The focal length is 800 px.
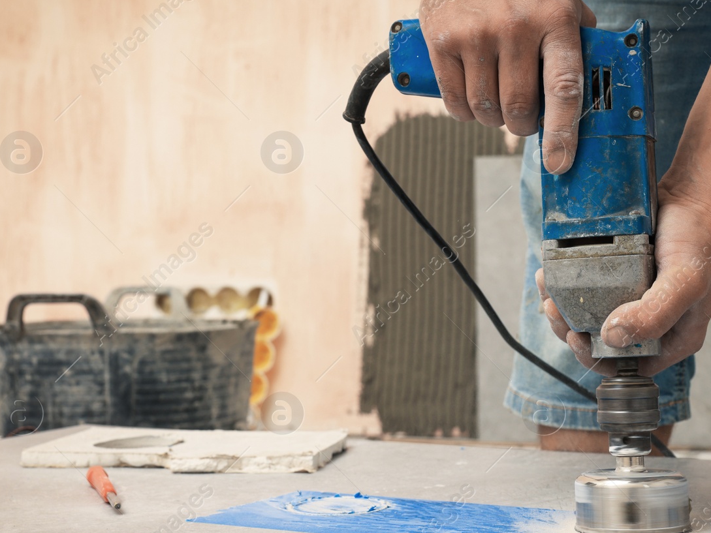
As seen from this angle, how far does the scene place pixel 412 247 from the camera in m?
2.83

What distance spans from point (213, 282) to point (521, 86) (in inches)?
99.8

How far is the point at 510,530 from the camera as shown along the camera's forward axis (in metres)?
0.68

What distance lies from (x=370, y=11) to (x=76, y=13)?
1258 millimetres

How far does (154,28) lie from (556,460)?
9.05ft

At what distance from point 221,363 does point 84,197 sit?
1836 mm

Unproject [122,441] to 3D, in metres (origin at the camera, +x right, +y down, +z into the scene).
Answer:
(-0.32, 0.24, 1.12)

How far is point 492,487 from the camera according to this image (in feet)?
2.88

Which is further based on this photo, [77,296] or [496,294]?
[496,294]

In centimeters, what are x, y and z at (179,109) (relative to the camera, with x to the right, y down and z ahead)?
(-70, -62, 324)

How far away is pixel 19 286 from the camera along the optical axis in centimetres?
341

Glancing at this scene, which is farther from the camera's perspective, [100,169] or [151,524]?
[100,169]

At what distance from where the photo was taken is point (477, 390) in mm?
2645

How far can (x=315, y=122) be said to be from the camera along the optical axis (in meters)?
3.04

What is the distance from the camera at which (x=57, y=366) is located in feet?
5.46

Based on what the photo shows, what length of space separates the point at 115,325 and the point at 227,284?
1.31 metres

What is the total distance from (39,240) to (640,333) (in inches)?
124

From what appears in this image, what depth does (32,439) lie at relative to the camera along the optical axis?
1229 mm

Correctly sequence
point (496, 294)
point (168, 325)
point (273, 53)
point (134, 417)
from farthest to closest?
point (273, 53)
point (496, 294)
point (168, 325)
point (134, 417)

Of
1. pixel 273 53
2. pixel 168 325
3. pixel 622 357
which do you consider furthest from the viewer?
pixel 273 53

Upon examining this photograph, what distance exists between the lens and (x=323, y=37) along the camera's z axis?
10.0 ft

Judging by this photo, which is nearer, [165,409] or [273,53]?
[165,409]

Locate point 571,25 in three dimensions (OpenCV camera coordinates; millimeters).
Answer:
(183, -205, 670)
